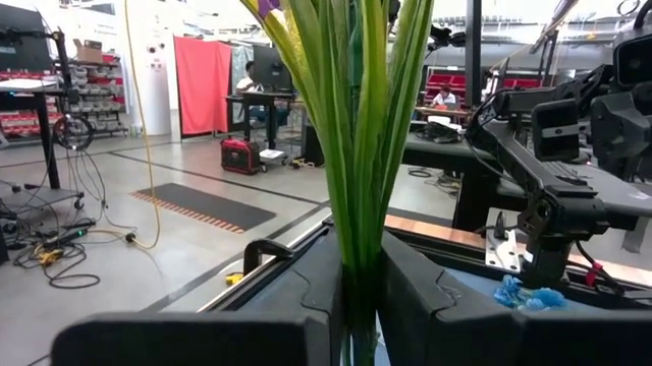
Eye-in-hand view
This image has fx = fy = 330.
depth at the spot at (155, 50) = 4.96 m
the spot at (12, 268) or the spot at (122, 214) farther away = The spot at (122, 214)
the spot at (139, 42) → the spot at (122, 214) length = 3.35 m
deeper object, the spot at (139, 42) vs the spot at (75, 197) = The spot at (139, 42)
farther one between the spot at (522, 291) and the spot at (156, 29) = The spot at (156, 29)
